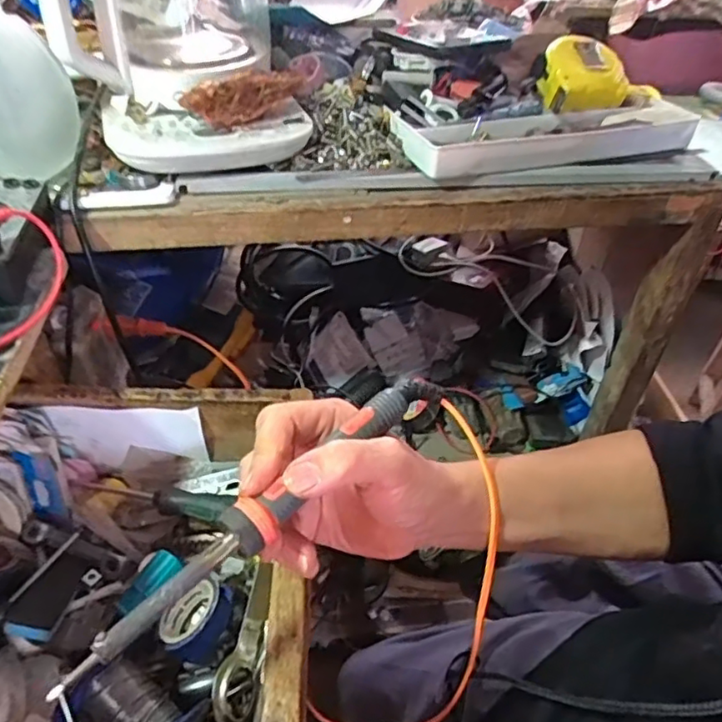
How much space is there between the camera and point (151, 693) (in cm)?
36.4

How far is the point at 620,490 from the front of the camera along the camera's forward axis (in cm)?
39.2

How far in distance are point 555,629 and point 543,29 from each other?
1.952 feet

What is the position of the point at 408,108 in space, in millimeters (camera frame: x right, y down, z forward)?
(41, -220, 528)

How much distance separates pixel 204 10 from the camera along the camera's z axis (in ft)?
2.007

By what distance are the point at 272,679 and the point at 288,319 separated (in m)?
0.591

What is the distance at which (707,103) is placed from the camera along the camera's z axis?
6.943ft

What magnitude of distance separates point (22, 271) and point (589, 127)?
1.554ft

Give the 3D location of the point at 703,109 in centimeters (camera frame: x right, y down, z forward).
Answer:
(120.5, -88.5, 213.2)

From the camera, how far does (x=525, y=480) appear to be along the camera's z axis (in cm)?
38.2

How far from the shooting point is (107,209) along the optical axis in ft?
1.544

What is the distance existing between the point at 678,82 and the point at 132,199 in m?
2.236

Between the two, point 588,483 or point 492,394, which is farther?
point 492,394

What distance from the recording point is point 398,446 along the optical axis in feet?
1.067

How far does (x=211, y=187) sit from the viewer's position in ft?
1.601

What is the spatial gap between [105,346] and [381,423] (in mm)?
344

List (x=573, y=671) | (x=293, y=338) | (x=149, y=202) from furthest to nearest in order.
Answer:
(x=293, y=338), (x=149, y=202), (x=573, y=671)

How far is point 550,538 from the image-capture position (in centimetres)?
39.2

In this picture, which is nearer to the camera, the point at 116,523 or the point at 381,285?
the point at 116,523

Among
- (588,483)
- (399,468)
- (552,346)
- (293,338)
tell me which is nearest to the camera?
(399,468)

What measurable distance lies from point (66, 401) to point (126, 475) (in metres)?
0.086

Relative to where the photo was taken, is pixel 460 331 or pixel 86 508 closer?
pixel 86 508

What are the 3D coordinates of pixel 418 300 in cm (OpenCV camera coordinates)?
(8.0, -8.4, 84.5)
